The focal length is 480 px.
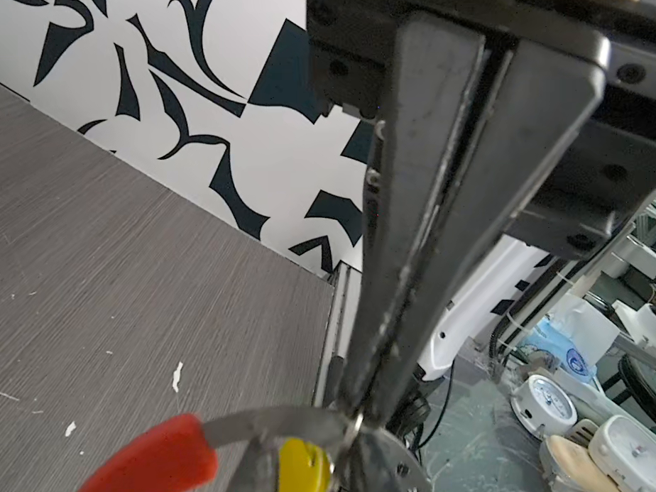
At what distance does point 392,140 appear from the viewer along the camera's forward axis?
101 mm

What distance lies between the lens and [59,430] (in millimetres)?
409

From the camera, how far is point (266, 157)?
29.66 inches

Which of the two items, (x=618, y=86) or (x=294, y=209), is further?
(x=294, y=209)

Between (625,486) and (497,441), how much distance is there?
0.529ft

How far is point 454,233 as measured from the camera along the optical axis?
9.7cm

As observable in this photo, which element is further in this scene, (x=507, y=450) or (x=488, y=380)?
(x=488, y=380)

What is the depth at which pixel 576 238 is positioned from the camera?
0.148 m

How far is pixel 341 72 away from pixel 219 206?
2.257 ft

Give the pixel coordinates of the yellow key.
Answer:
(302, 486)

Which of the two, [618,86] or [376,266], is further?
[618,86]

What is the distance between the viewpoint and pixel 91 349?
18.70 inches

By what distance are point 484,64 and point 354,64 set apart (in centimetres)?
4.5

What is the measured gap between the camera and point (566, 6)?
0.113m

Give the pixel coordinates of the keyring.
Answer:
(277, 423)

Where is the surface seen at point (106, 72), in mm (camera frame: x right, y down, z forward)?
(-352, -261, 721)

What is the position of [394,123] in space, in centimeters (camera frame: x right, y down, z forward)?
(1.4, -2.5, 10.1)

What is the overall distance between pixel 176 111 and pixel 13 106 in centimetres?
23.4

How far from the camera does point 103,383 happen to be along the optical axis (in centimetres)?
45.8
